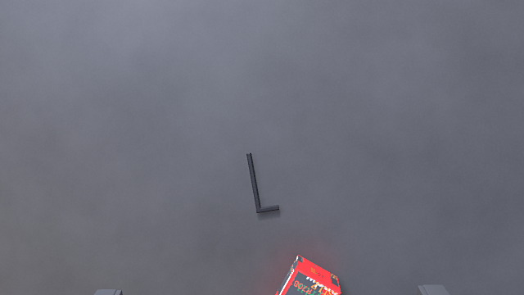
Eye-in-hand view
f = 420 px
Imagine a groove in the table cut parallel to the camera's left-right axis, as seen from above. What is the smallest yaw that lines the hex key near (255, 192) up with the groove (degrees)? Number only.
80
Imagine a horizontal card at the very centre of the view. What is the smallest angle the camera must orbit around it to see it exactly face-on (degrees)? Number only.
6
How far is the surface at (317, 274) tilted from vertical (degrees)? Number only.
1
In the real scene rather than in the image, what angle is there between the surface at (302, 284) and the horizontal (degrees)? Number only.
0
